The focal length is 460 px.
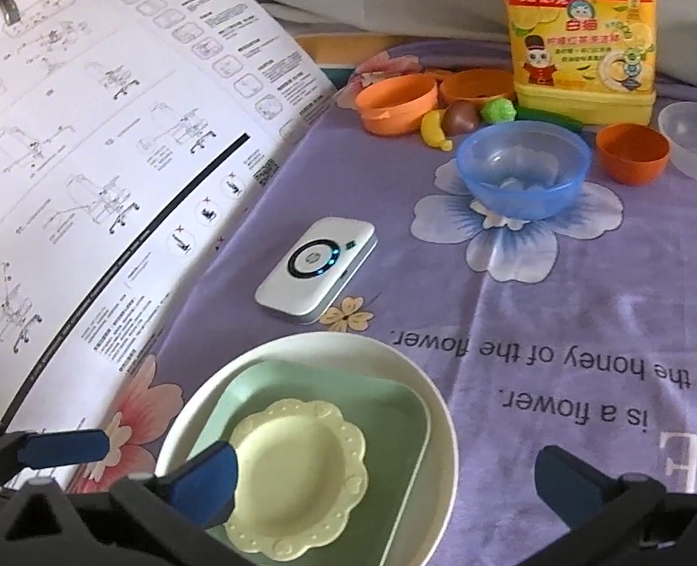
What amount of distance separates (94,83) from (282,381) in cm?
43.7

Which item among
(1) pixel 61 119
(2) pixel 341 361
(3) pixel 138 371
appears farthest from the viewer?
(1) pixel 61 119

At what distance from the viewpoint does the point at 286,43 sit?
0.643 m

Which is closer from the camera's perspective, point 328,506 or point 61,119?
point 328,506

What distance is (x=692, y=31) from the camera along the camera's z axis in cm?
36.6

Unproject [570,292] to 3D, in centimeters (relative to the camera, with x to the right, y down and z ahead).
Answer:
(14.7, 0.3, 28.3)

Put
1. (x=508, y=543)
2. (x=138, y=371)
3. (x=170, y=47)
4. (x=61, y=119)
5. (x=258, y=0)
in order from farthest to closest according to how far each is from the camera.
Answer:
(x=258, y=0)
(x=170, y=47)
(x=61, y=119)
(x=138, y=371)
(x=508, y=543)

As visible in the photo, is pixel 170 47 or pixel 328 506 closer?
pixel 328 506

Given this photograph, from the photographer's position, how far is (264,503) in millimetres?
239

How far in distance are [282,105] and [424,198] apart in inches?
12.38

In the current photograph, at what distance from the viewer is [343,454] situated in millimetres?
241

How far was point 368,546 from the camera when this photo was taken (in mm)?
199

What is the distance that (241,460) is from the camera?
10.26 inches

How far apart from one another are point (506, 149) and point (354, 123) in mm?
218

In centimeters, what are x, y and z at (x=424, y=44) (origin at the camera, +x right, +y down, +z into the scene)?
(9.2, -31.4, 54.1)

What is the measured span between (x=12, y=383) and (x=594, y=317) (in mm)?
476

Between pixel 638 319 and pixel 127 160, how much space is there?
1.630ft

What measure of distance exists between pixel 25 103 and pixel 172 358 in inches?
14.16

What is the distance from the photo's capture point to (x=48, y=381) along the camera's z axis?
0.353 meters

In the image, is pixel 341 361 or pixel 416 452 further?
pixel 341 361

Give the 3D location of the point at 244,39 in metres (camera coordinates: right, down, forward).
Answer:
(-0.154, -0.354, 0.592)

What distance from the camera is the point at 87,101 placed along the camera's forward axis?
44.6 centimetres

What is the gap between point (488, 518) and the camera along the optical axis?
20.3 cm
